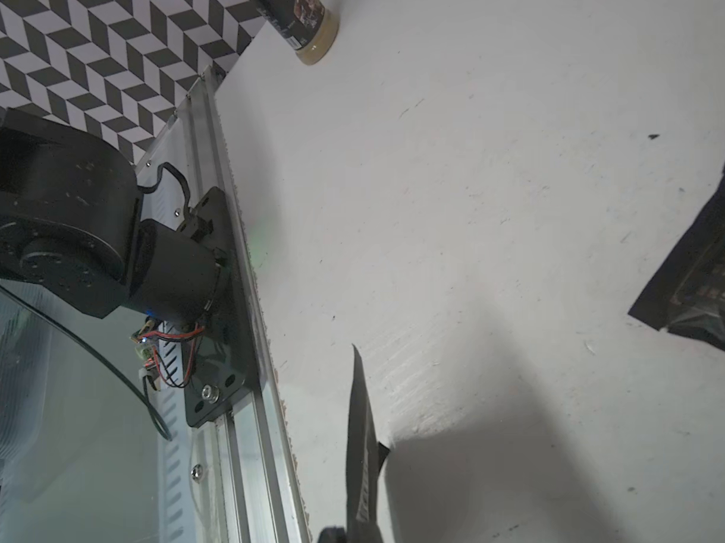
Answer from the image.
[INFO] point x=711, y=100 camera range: 165 mm
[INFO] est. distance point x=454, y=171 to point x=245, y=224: 168 mm
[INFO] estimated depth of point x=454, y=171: 217 mm
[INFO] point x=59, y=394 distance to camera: 411 mm
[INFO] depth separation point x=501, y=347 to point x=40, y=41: 233 mm
